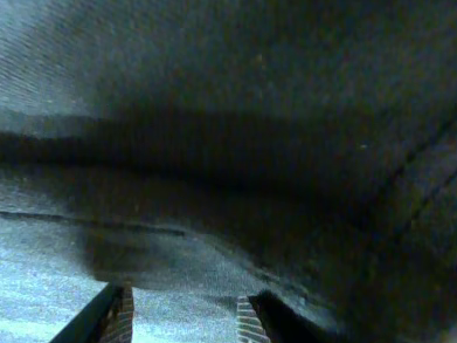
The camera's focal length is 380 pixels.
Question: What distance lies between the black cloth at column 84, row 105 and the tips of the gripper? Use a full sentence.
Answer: The distance separating the black cloth from the fingertips is 5.5 cm.

